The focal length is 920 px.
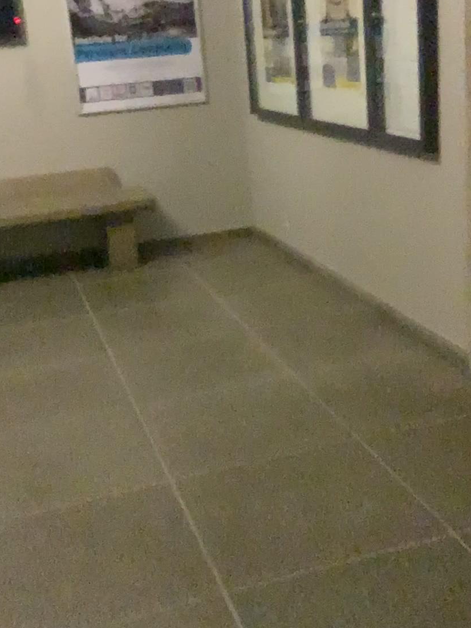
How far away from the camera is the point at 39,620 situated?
2444 millimetres

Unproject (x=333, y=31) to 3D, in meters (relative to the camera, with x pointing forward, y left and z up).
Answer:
(4.49, -0.49, 1.40)

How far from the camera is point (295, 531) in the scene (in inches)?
108

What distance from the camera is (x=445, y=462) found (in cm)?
305

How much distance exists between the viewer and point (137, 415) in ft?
11.9

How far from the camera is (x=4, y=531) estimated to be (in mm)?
2887

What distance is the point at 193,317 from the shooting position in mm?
4701

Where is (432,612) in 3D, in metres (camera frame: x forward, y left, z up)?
(2.33, -0.49, -0.75)

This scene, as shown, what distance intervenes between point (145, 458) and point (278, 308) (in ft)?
5.29

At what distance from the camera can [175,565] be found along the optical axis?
8.62 feet

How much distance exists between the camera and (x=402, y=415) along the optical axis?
3.42 meters

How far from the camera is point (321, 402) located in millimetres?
3601

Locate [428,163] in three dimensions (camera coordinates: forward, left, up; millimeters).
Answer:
(3788, -803, 627)
